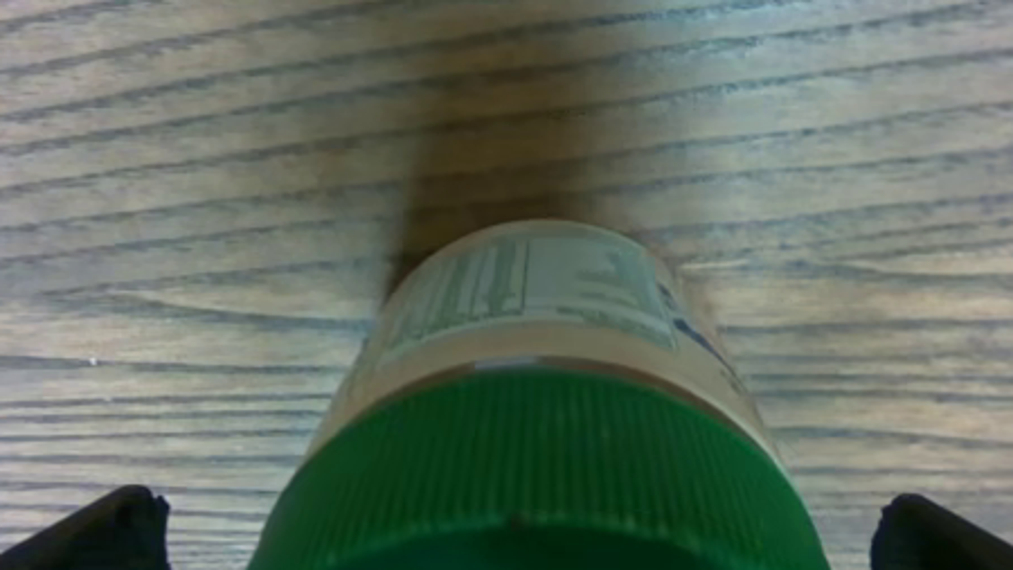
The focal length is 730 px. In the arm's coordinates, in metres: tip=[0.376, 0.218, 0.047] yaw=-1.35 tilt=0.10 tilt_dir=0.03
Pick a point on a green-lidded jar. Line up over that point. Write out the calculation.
Green-lidded jar: pixel (539, 514)
Where the gripper would land: (536, 353)
Gap right in the image ≈ -0.001 m
Gap up in the image ≈ 0.024 m (measured in the arm's xy plane; from this camera angle, the point appears below the landing spot)
Image right, in the arm's axes = (cos(yaw), sin(yaw)) = (cos(-1.35), sin(-1.35)) = (0.219, -0.976)
Image up, in the arm's axes = (-sin(yaw), cos(yaw)) = (0.976, 0.219)
Move = gap right × image right + gap up × image up = -0.001 × (0.219, -0.976) + 0.024 × (0.976, 0.219) = (0.023, 0.006) m
Goal = tip + move = (0.376, 0.218) + (0.023, 0.006) = (0.399, 0.224) m
Distance to move = √(0.023² + 0.006²) = 0.024 m
Lined up already (within 0.02 m)? 0.024 ≥ 0.02, so no
